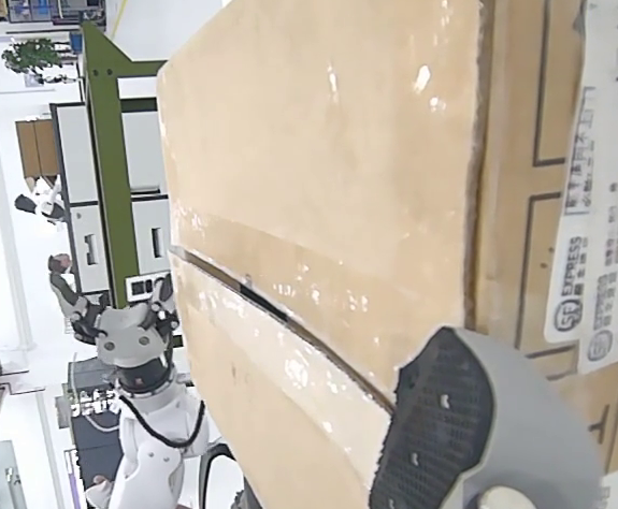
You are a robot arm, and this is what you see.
[request] Measure how far the surface at (30, 425) and the surface at (51, 344) are from each other. A rough figure will do. Reply in plain English.
[reply] Measured in 3D, the distance from the surface at (30, 425) to the surface at (51, 344) is 108 centimeters.
[request] Measure how far the surface at (193, 93) and the surface at (9, 389) are from each other. A rough figure will do. Reply in plain English.
[reply] Measured in 3D, the distance from the surface at (193, 93) to the surface at (9, 389) is 698 centimeters.
[request] Measure how far the surface at (260, 377) and the surface at (130, 344) are from each other. A rough figure will do. Reply in plain English.
[reply] Measured in 3D, the distance from the surface at (260, 377) to the surface at (130, 344) is 31 centimeters.
[request] Which lies at a shorter distance from the camera: the surface at (51, 344) or the surface at (130, 344)? Reply in plain English.
[reply] For the surface at (51, 344) versus the surface at (130, 344), closer to the camera is the surface at (130, 344).
[request] If you measured from the camera, how much farther would the surface at (30, 425) be than the surface at (575, 80)? A rough figure will do. Reply in plain English.
[reply] Subtracting the depth of the surface at (575, 80) from that of the surface at (30, 425) gives 553 centimeters.
[request] Could you estimate how far the surface at (260, 377) is from the camera? A rough figure will do. Reply in plain English.
[reply] In camera coordinates, the surface at (260, 377) has a depth of 24 centimeters.
[request] How far away does the surface at (9, 389) sit from the point where this was shot? A rough figure will do. Reply in plain English.
[reply] Measured from the camera, the surface at (9, 389) is 585 centimeters away.
